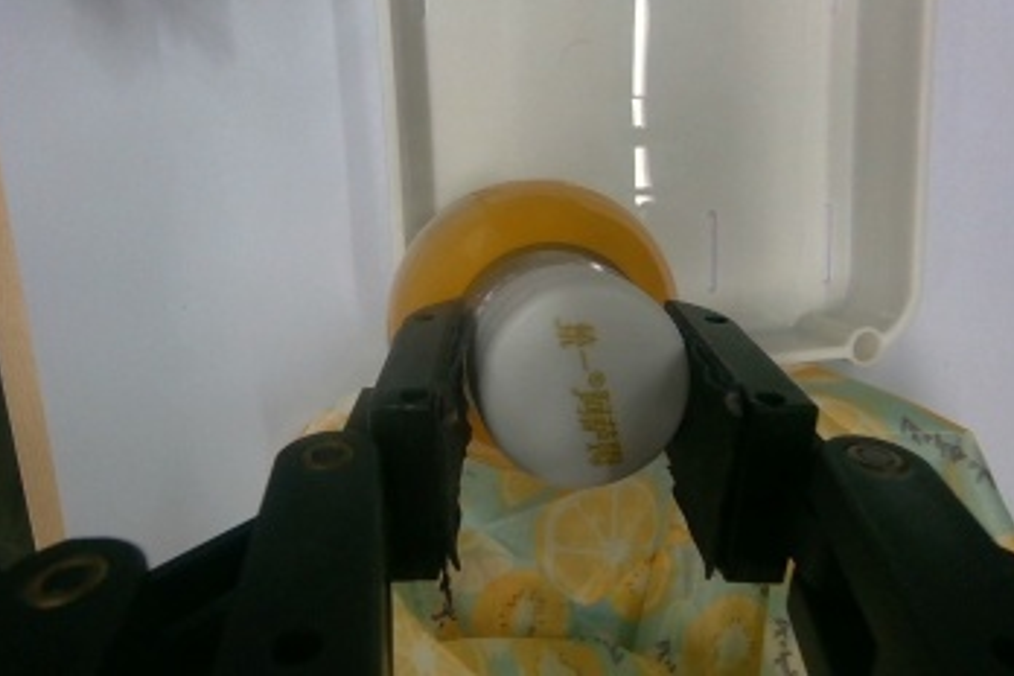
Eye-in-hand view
(1) If you cut the picture in two and binned the half without the part of the white tray at <764, 158>, which half, right or left, did you bin?
Solution: left
(2) If a printed copy of the photo were rotated by 180 degrees twice, where would the white tray at <764, 158> be, left or right?
Solution: right
